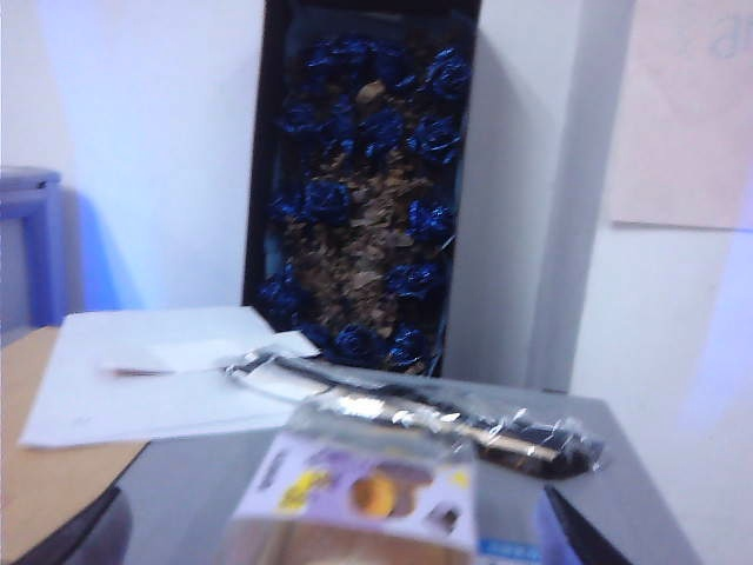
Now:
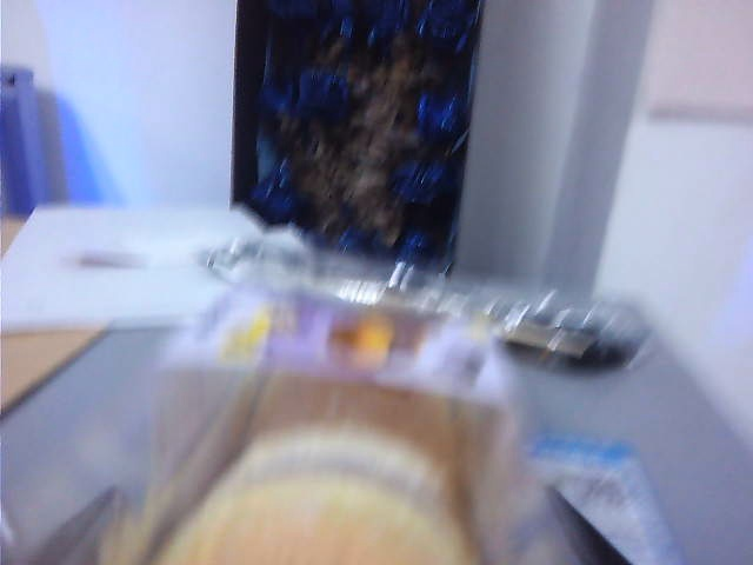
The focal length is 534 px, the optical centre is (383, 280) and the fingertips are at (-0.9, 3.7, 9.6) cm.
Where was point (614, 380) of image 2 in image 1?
[581, 483]
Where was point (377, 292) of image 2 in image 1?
[381, 408]
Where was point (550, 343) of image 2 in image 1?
[525, 449]
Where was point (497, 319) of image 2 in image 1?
[481, 430]
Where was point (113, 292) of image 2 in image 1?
[147, 404]
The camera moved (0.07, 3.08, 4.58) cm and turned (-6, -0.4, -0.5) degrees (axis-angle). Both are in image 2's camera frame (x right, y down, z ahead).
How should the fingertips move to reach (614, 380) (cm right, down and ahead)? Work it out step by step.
In image 1: (581, 483)
Lens distortion: small
Corrected for the turn = (581, 483) rotated by (6, 0.4, 0.5) degrees = (577, 423)
Shift in y = 423 − 380 = 43 px
Pixels from centre = 423 − 280 = 143 px
Depth = (focal length × move down − pixels from centre × move ahead) ÷ shift = (534 × 3.08 − 143 × 4.58) ÷ 43 = (1644.72 − 654.94) ÷ 43 = 989.78 ÷ 43 = 23.0 cm
Right of the camera = (x − centre x) × depth ÷ focal length = (614 − 383) × 23.0 ÷ 534 = 9.9 cm
Down from the camera = (y − centre y) × depth ÷ focal length = (380 − 280) × 23.0 ÷ 534 = 4.3 cm
From the fingertips = (right, down, depth) − fingertips = (9.9, 4.3, 23.0) − (-0.9, 3.7, 9.6) = (10.8, 0.6, 13.4) cm
Is that point where the fingertips would close? no
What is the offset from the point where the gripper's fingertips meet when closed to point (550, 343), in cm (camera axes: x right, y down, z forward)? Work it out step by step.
In image 1: (525, 449)
Lens distortion: small
Corrected for the turn = (525, 449) rotated by (6, 0.4, 0.5) degrees = (524, 391)
Shift in y = 391 − 343 = 48 px
Pixels from centre = 391 − 280 = 111 px
Depth = (focal length × move down − pixels from centre × move ahead) ÷ shift = (534 × 3.08 − 111 × 4.58) ÷ 48 = (1644.72 − 508.38) ÷ 48 = 1136.34 ÷ 48 = 23.7 cm
Right of the camera = (x − centre x) × depth ÷ focal length = (550 − 383) × 23.7 ÷ 534 = 7.4 cm
Down from the camera = (y − centre y) × depth ÷ focal length = (343 − 280) × 23.7 ÷ 534 = 2.8 cm
From the fingertips = (right, down, depth) − fingertips = (7.4, 2.8, 23.7) − (-0.9, 3.7, 9.6) = (8.3, -0.9, 14.1) cm
Is that point where the fingertips would close? no
